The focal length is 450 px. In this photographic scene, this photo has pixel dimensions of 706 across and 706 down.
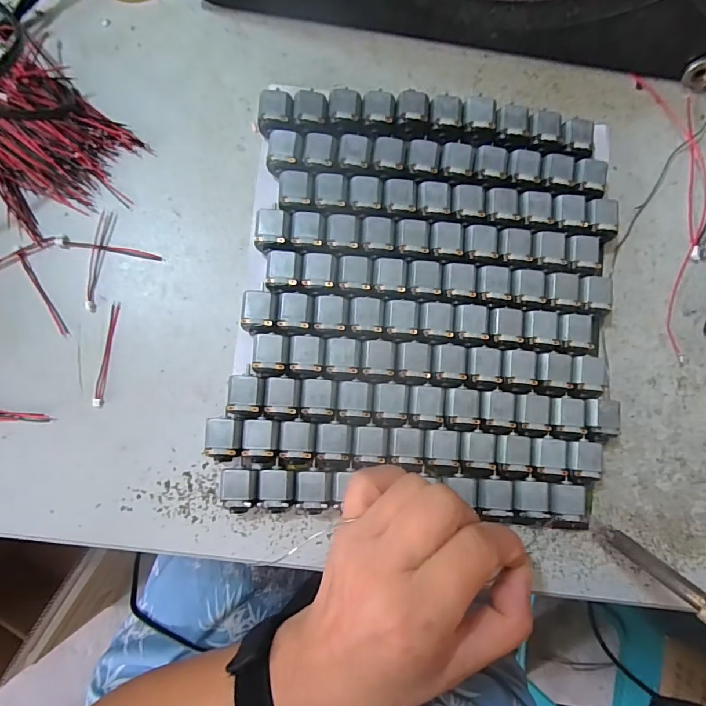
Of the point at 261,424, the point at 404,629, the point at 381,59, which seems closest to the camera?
the point at 404,629

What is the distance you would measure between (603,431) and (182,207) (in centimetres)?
27.1

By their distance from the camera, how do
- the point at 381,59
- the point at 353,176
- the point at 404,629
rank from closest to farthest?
1. the point at 404,629
2. the point at 353,176
3. the point at 381,59

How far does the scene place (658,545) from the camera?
0.802 ft

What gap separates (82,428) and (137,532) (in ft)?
0.214

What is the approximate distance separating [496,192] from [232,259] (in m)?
0.158

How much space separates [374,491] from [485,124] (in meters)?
0.216

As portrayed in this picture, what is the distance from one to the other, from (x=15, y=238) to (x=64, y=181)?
0.042m

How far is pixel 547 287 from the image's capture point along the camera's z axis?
0.255 m

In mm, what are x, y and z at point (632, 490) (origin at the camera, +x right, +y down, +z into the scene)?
(163, 80, 250)

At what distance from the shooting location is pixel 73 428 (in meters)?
0.250

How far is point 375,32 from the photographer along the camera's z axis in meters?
0.295

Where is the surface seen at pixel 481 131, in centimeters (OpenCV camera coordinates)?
(7.6, -12.8, 27.4)

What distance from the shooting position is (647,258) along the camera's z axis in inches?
10.78

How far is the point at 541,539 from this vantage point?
24.4 cm

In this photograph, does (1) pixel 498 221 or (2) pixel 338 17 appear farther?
(2) pixel 338 17

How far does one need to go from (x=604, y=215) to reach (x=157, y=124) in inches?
10.50

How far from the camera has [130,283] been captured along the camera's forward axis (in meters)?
0.265

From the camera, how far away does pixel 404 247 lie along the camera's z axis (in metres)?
0.256

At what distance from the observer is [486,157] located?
26.7 cm

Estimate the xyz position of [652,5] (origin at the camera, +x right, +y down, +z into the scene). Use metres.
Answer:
(0.164, -0.188, 0.259)

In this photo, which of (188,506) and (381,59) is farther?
(381,59)

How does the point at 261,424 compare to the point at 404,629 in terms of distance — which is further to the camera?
the point at 261,424
